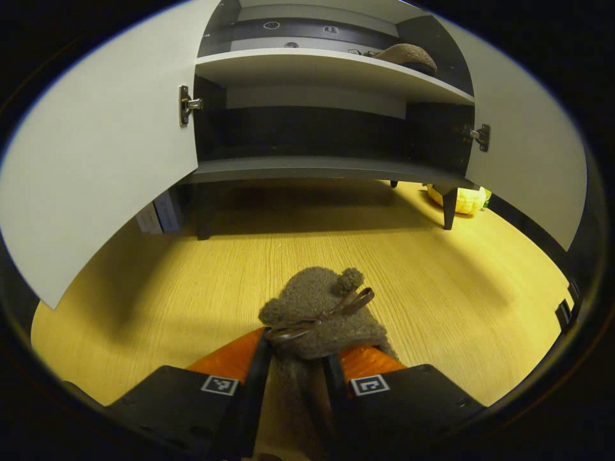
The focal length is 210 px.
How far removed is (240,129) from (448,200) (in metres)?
0.49

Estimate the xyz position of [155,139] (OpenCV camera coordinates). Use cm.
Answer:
(-13.9, -9.8, 13.3)

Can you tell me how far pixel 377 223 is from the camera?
1.219 feet

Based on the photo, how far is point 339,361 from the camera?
0.311 feet

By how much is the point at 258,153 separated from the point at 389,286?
317 millimetres

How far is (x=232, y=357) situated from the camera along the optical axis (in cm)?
9.4

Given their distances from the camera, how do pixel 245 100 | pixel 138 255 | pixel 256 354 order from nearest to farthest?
pixel 256 354 → pixel 138 255 → pixel 245 100

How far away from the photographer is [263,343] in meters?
0.12

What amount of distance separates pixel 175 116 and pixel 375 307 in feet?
1.08

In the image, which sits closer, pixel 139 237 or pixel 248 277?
pixel 248 277

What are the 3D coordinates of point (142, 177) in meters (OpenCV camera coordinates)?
(-0.137, -0.052, 0.124)

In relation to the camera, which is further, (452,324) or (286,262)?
(286,262)

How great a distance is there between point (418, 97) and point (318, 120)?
0.27 meters

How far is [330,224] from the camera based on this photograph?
0.36m

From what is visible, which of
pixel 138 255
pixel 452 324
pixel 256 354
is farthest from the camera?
pixel 138 255

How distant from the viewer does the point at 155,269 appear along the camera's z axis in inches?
9.33

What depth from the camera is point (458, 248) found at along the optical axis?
30.6cm

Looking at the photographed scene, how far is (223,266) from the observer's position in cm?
25.8

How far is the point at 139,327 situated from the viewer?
15.0 centimetres

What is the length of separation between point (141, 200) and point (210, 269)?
0.15 m

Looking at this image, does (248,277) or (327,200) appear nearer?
(248,277)

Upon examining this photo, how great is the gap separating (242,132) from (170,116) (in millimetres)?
309

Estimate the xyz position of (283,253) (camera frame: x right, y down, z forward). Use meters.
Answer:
(-0.034, 0.038, 0.288)
